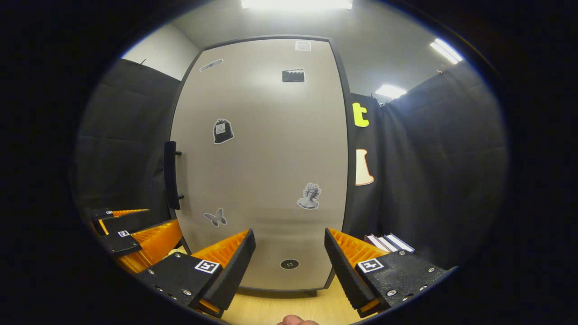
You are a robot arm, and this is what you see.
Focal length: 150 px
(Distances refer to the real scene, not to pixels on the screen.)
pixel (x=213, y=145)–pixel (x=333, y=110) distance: 10 inches
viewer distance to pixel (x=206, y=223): 10 inches
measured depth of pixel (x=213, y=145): 10 inches
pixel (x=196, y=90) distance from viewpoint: 9 inches
